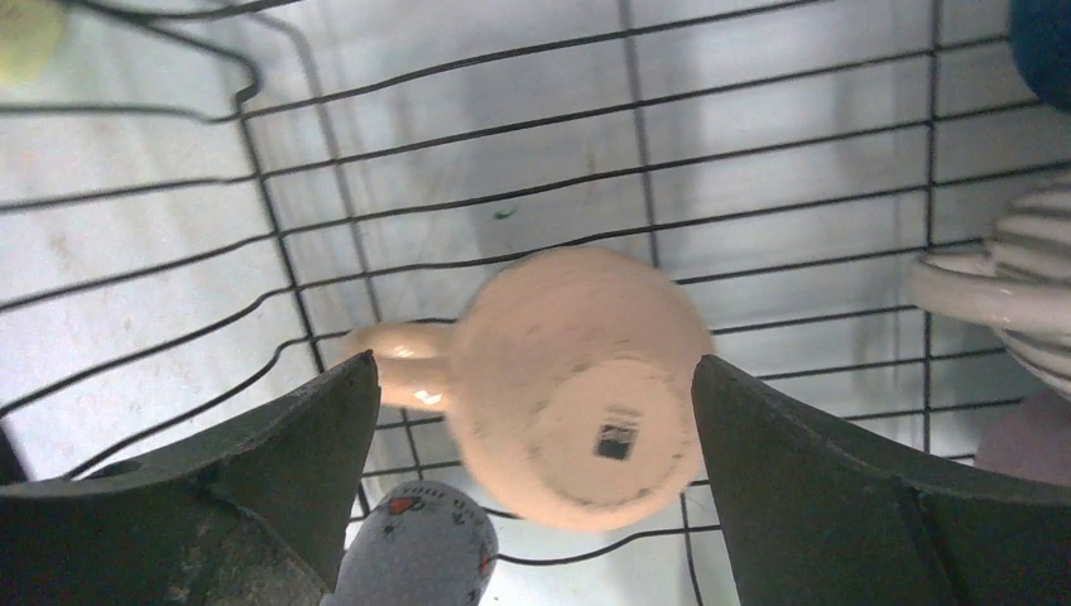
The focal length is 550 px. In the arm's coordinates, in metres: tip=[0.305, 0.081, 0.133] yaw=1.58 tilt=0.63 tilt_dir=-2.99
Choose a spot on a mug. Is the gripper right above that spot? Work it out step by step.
Mug: pixel (556, 373)
Going straight down, the gripper lands at: (541, 338)
Error right in the picture ≈ 0.005 m
Error up in the picture ≈ -0.009 m
Picture right, in the arm's axes = (cos(yaw), sin(yaw)) = (cos(1.58), sin(1.58)) = (-0.009, 1.000)
Picture up, in the arm's axes = (-sin(yaw), cos(yaw)) = (-1.000, -0.009)
Move = error right * picture right + error up * picture up = 0.005 * (-0.009, 1.000) + (-0.009) * (-1.000, -0.009) = (0.009, 0.005) m
Target = tip + move = (0.305, 0.081) + (0.009, 0.005) = (0.314, 0.086) m
Length of the move = sqrt(0.009^2 + 0.005^2) = 0.010 m
Lined up (within 0.02 m)? 0.010 < 0.02, so yes
